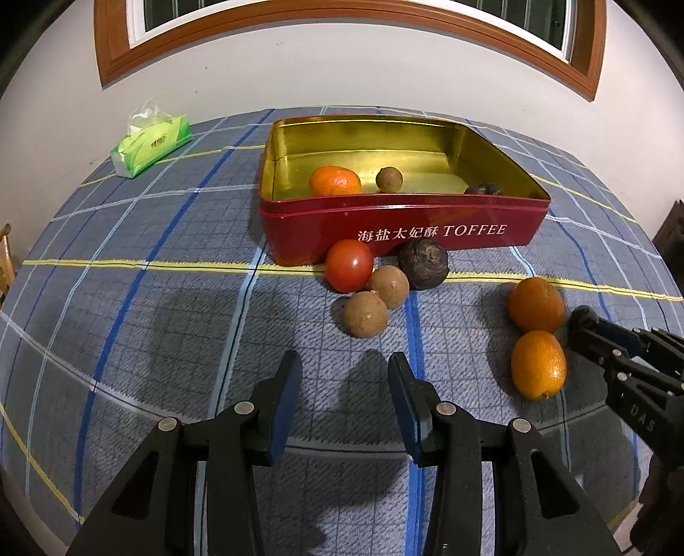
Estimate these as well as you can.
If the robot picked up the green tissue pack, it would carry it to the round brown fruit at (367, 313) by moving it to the right in the frame.
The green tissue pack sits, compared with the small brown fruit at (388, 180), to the left in the photo.
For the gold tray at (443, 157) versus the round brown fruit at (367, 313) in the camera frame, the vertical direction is up.
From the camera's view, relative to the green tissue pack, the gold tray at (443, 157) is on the right.
